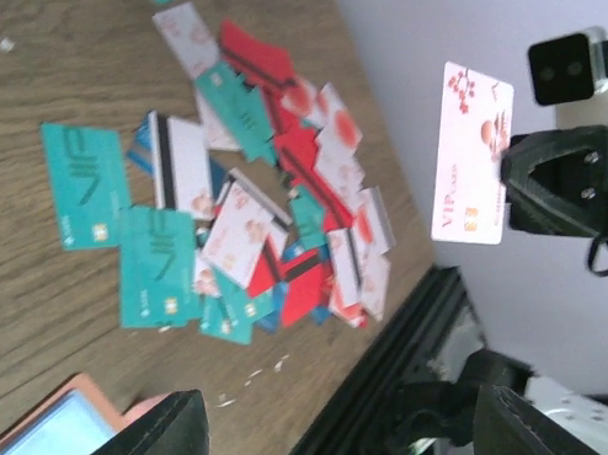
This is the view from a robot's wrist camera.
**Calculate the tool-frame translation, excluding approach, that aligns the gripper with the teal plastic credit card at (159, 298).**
Left 5.2 inches, down 4.5 inches.

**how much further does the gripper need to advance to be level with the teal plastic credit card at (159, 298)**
Approximately 9.1 inches.

